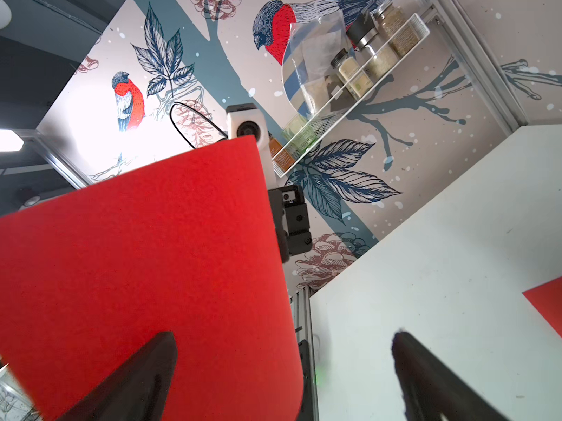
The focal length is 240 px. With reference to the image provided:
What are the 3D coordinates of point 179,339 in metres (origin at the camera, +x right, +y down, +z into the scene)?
(-0.041, 0.048, 0.095)

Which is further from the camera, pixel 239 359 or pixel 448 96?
pixel 448 96

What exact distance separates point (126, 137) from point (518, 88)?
1.073 meters

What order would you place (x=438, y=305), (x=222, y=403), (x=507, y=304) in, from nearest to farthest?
(x=222, y=403), (x=507, y=304), (x=438, y=305)

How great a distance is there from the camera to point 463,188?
583 millimetres

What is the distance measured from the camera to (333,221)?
758 mm

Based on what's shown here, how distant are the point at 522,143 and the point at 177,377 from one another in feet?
2.541

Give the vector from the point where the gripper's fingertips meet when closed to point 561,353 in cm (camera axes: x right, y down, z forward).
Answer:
(31.5, 10.1, 17.3)

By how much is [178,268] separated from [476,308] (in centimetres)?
45.5

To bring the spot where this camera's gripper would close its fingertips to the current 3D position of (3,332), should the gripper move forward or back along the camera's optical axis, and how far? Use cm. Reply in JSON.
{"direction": "back", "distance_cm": 1.8}

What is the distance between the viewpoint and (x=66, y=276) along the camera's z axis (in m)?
0.081

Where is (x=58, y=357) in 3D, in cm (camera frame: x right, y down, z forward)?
(-7.7, 4.8, 8.2)

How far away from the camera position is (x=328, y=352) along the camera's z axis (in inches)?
20.81

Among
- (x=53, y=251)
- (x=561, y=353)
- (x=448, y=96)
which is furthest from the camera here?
(x=448, y=96)

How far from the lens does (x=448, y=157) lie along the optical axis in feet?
2.230

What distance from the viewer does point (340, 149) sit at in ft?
2.298

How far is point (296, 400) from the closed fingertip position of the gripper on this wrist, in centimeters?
6.3

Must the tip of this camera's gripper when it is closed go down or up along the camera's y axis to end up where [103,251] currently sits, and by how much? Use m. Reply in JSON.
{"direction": "up", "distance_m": 0.036}

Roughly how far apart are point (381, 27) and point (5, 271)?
2.262 ft

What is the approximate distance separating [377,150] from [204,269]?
27.51 inches

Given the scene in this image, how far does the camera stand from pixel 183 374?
9.7 centimetres

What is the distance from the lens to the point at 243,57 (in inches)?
25.82

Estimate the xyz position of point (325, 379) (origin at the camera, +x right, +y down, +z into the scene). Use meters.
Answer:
(0.090, 0.318, 0.481)

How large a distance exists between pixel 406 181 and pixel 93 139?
38.05 inches

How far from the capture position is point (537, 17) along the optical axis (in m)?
0.453

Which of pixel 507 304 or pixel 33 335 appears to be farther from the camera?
pixel 507 304

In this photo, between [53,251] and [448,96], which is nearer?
[53,251]
